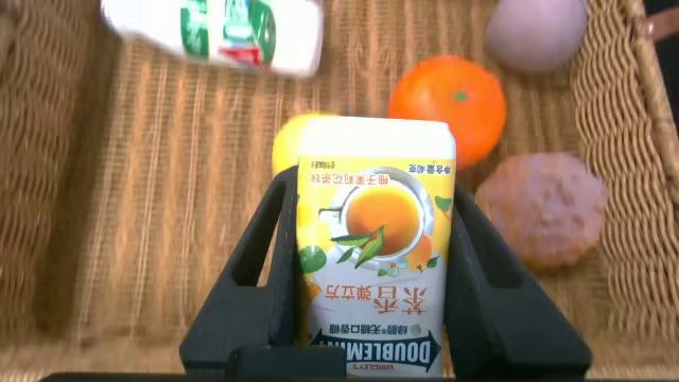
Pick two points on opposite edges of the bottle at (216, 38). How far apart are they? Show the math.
Physical span ≈ 11.8 cm
Opposite edges: (144, 38), (321, 38)
Span in the image = 321 - 144 = 177 px
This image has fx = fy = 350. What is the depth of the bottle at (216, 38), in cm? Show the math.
Distance = focal length · physical span / span in the image = 350 · 11.8 / 177 = 23.3 cm
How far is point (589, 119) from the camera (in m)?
0.258
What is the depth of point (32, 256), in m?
0.211
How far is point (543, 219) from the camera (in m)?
0.196
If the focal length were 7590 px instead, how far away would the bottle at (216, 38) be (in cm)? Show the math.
Distance = focal length · physical span / span in the image = 7590 · 11.8 / 177 = 506.0 cm
